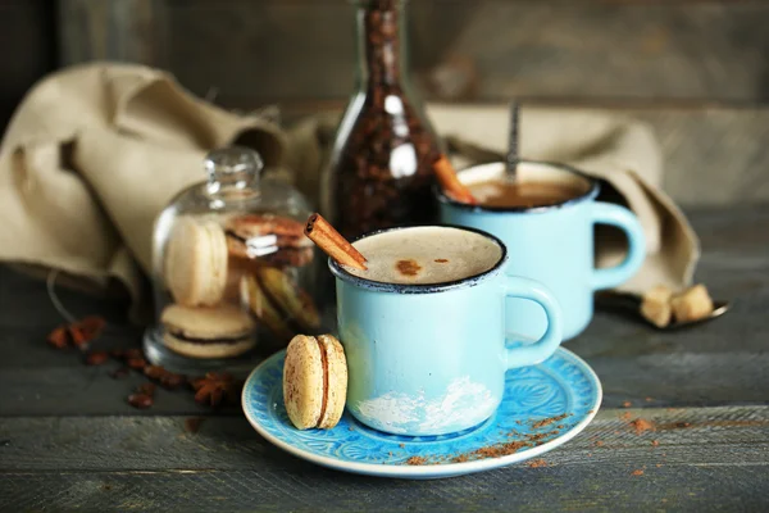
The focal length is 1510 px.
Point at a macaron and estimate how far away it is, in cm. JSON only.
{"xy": [208, 331], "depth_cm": 76.6}
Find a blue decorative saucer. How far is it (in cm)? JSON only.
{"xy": [445, 455], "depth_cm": 65.8}
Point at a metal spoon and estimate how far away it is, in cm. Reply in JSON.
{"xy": [636, 308], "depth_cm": 83.9}
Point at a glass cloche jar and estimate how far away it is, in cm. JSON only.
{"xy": [230, 269], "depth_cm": 76.7}
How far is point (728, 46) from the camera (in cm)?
113.6
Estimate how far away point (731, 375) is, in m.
0.758
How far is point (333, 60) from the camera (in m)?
1.167
